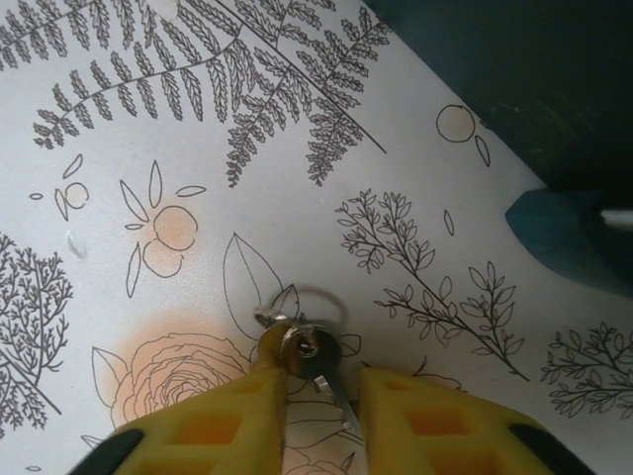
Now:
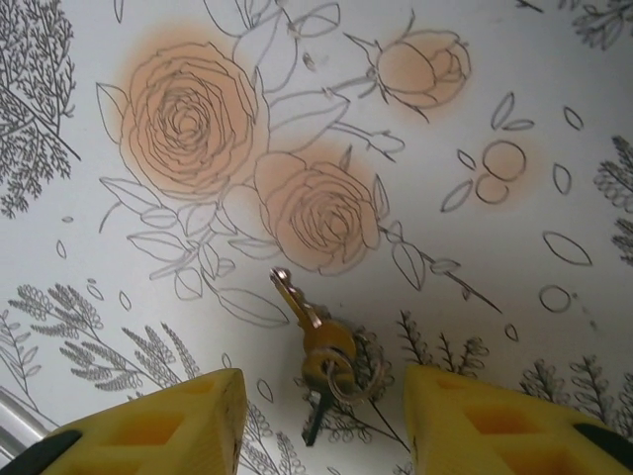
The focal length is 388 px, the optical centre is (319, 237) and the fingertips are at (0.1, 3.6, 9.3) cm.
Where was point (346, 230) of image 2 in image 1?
out of view
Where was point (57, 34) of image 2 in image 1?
[53, 291]
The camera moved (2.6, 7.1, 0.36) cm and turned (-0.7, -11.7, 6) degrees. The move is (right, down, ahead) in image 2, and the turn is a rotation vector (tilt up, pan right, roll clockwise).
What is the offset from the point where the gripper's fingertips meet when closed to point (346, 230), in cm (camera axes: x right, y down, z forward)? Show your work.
Match in image 1: out of view, so can't triangulate
Depth by eye ≈ 9.2 cm
Right of the camera = (x − centre x) × depth ÷ focal length = (346 − 319) × 9.2 ÷ 388 = 0.6 cm
Down from the camera = (y − centre y) × depth ÷ focal length = (230 − 237) × 9.2 ÷ 388 = -0.2 cm
Offset = (right, down, depth) − fingertips = (0.6, -0.2, 9.2) − (0.1, 3.6, 9.3) = (0.5, -3.8, -0.1) cm
Between the fingers? no
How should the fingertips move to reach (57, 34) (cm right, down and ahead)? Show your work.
Match in image 1: (53, 291)
Lens distortion: small
Without the rotation = (53, 291) rotated by (0.7, 11.7, -6) degrees = (162, 302)
Shift in y = 302 − 34 = 268 px
Pixels from centre = 302 − 237 = 65 px
Depth = (focal length × move down − pixels from centre × move ahead) ÷ shift = (388 × 7.1 − 65 × 0.36) ÷ 268 = (2754.8 − 23.4) ÷ 268 = 2731.4 ÷ 268 = 10.2 cm
Right of the camera = (x − centre x) × depth ÷ focal length = (57 − 319) × 10.2 ÷ 388 = -6.9 cm
Down from the camera = (y − centre y) × depth ÷ focal length = (34 − 237) × 10.2 ÷ 388 = -5.3 cm
Offset = (right, down, depth) − fingertips = (-6.9, -5.3, 10.2) − (0.1, 3.6, 9.3) = (-7.0, -8.9, 0.9) cm
Between the fingers? no
